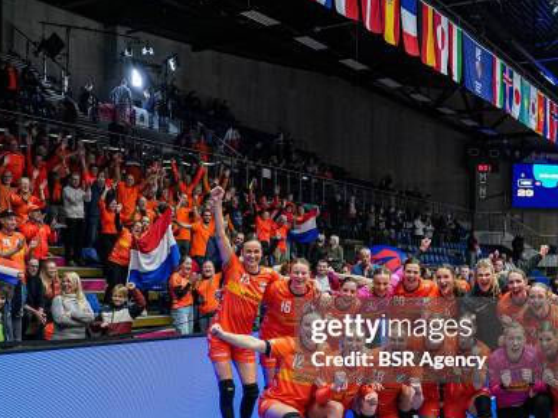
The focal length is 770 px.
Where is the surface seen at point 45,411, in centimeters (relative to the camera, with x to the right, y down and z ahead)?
(-176, 153, 561)

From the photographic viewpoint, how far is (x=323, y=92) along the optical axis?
29.9 m

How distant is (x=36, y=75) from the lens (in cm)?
1745

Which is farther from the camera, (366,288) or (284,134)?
(284,134)

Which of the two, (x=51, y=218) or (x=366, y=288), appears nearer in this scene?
(x=366, y=288)

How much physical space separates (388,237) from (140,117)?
807 cm

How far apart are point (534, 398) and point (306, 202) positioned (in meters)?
13.8

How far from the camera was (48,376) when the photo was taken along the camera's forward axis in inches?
223

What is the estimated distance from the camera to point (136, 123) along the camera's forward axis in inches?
754

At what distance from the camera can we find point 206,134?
846 inches

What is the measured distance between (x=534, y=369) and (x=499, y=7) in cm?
1578

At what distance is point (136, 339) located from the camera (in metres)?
6.60

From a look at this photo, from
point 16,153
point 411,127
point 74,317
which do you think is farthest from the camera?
point 411,127

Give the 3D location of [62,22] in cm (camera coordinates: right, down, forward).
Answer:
(-582, -503, 2045)

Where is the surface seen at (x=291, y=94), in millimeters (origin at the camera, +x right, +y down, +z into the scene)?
(459, -4221, 28599)

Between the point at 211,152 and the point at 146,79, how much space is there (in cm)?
428

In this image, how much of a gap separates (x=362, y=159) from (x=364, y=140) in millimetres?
787

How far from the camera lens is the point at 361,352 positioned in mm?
6346

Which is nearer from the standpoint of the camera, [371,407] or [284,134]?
[371,407]

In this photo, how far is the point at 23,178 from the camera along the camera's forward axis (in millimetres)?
10379

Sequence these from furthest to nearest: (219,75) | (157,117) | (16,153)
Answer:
(219,75) → (157,117) → (16,153)

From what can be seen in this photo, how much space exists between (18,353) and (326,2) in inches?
309

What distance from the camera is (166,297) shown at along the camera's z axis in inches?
438
